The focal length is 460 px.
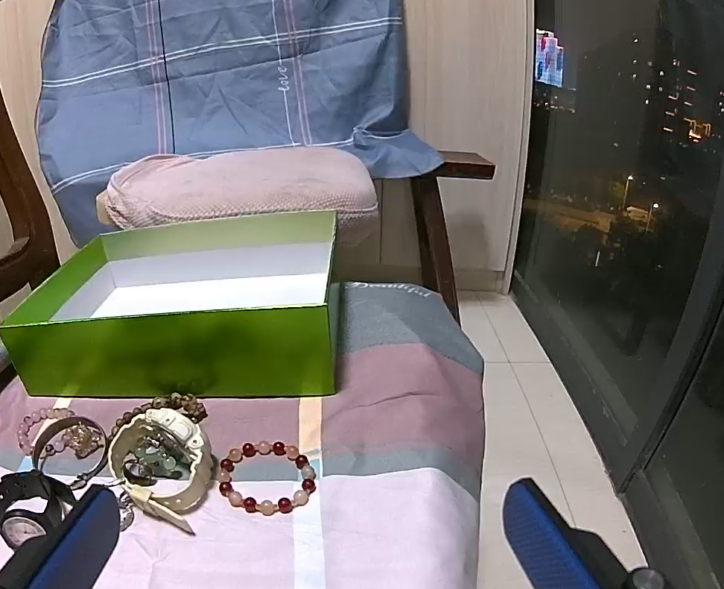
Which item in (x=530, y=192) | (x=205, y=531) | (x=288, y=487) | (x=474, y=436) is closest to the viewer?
(x=205, y=531)

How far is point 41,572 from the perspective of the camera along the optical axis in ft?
0.188

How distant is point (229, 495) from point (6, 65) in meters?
1.506

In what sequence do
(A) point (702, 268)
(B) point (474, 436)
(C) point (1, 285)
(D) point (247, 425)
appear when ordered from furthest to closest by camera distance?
(A) point (702, 268), (C) point (1, 285), (B) point (474, 436), (D) point (247, 425)

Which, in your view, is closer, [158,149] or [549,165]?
[158,149]

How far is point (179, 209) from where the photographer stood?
1.702 feet

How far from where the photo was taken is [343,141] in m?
1.098

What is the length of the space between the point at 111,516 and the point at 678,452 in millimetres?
800

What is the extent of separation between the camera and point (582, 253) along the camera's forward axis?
1.010 m

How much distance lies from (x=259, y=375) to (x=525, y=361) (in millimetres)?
948

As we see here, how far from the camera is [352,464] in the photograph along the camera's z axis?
26.2 cm

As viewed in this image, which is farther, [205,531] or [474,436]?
[474,436]

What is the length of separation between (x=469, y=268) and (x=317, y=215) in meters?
0.974

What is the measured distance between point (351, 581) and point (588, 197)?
40.32 inches

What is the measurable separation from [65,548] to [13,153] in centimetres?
49.0

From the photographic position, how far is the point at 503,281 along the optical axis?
139.1 cm

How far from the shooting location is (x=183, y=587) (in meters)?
0.183

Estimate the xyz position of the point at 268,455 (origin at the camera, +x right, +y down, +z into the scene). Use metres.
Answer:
(-0.058, 0.100, 0.270)

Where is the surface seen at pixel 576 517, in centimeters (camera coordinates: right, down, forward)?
(40.0, 38.5, 69.3)

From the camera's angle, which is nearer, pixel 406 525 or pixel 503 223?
pixel 406 525

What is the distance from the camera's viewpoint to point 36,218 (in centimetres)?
41.1

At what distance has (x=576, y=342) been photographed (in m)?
1.024

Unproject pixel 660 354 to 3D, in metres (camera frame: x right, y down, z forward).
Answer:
(0.536, 0.086, 0.688)
